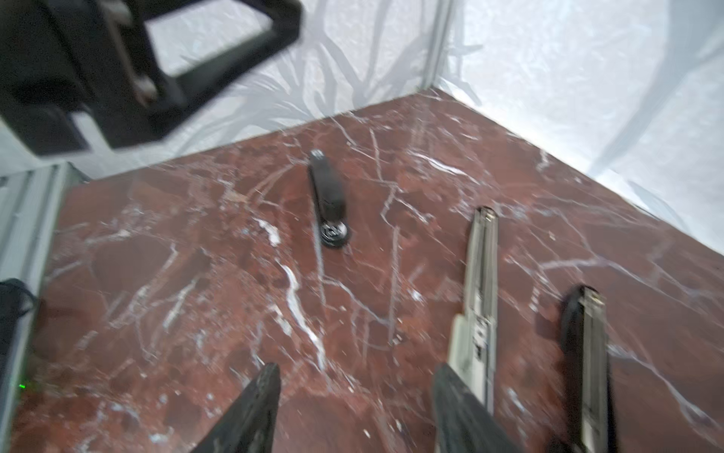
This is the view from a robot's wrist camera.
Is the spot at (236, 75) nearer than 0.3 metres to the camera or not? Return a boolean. true
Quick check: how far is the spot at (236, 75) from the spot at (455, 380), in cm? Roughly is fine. Just about 14 centimetres.
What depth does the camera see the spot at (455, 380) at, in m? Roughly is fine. It's roughly 0.08 metres from the lens.
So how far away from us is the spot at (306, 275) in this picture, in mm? The spot at (306, 275) sits about 287 millimetres away.
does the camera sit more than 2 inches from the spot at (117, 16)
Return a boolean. true
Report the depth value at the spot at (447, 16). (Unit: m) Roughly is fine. Estimated at 0.54 metres.
